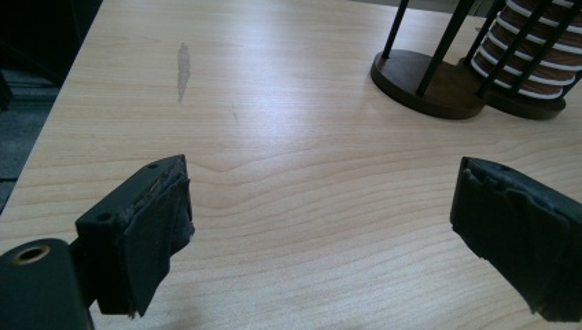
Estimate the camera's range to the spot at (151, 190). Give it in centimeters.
7 cm.
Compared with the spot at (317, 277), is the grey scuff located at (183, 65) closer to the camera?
No.
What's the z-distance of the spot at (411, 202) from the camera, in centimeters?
17 cm.
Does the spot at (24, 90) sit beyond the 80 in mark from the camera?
No.
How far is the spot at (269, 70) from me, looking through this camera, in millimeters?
256 mm.
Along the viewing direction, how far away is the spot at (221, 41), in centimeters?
28 cm.
